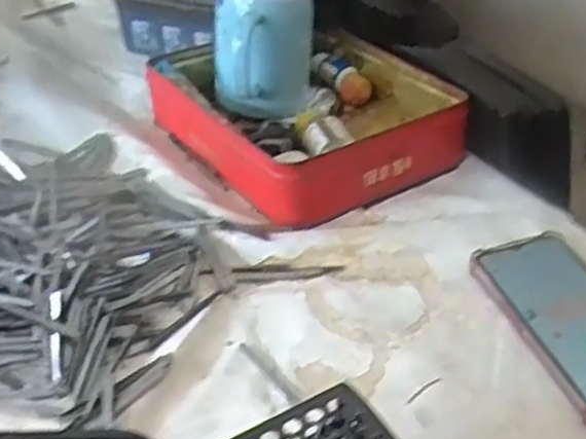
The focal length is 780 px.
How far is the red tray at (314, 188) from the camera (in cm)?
69.8
